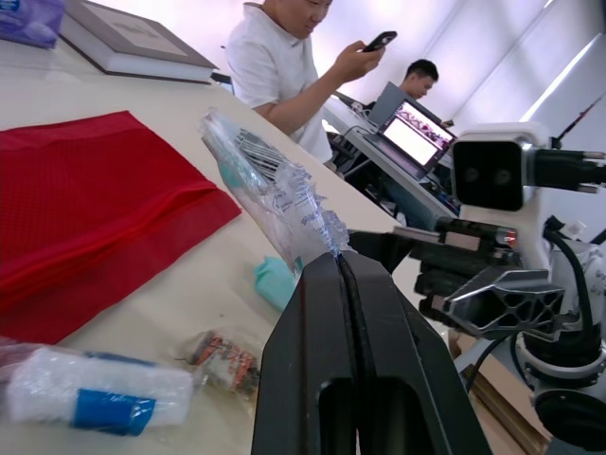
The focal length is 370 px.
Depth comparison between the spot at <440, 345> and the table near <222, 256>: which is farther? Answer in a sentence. The table near <222, 256> is the farther one.
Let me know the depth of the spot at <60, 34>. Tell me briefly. Depth: 51.8 cm.
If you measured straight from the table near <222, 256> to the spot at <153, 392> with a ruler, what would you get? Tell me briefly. Around 14.6 cm, point to point.
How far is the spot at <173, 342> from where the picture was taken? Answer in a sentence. I'd say 23.9 cm.
